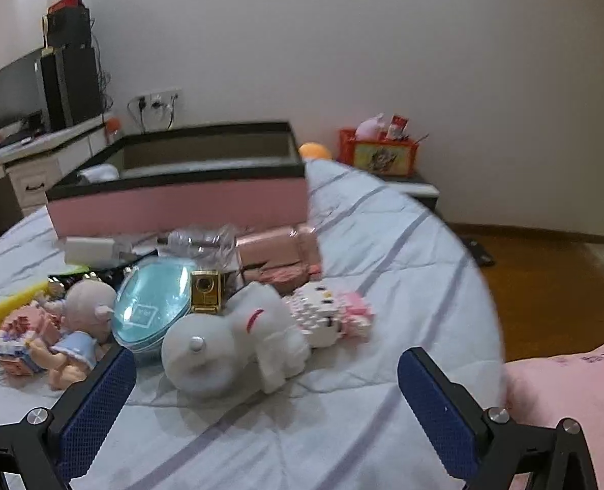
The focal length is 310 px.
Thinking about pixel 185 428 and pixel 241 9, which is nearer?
pixel 185 428

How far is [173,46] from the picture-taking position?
1.133 metres

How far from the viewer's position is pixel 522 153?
1491 mm

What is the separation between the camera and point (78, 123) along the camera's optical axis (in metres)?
1.011

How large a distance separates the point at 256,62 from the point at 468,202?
1.363 meters

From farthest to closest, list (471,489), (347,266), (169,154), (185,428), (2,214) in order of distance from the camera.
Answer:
1. (2,214)
2. (169,154)
3. (347,266)
4. (185,428)
5. (471,489)

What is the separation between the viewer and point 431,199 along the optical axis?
1207 millimetres

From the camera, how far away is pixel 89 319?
0.148 meters

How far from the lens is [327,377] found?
0.507 feet

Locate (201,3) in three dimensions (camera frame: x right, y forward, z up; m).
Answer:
(-0.404, 1.037, 1.092)

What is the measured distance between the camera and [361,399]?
0.142 m

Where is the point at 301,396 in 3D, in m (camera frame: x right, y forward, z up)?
(0.001, 0.145, -0.076)

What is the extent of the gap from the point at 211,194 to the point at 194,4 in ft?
4.405

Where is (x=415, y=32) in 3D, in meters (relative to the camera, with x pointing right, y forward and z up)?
(0.566, 1.166, 1.004)

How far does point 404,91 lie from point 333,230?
1.352 metres

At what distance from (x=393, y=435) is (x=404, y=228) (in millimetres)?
204

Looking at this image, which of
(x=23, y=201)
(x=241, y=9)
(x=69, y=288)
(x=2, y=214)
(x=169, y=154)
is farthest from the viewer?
(x=2, y=214)

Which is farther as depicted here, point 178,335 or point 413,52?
point 413,52

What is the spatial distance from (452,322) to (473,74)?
5.373ft

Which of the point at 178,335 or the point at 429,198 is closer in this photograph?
the point at 178,335

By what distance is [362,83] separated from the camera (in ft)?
4.268

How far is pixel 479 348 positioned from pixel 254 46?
1417 millimetres

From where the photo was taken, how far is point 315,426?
0.424 feet
